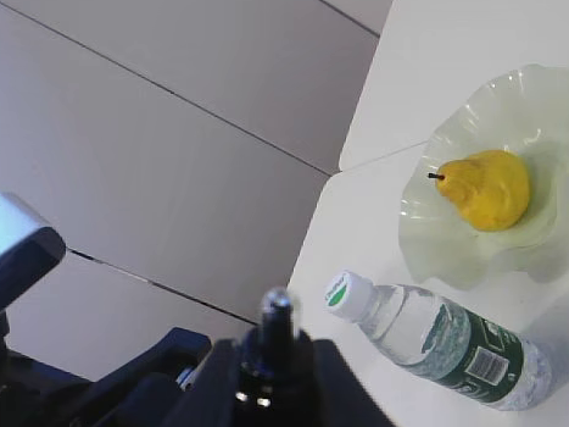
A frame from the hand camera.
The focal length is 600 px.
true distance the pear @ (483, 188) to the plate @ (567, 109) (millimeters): 97
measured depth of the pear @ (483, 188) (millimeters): 519
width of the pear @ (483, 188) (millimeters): 70
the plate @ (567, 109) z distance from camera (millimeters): 515
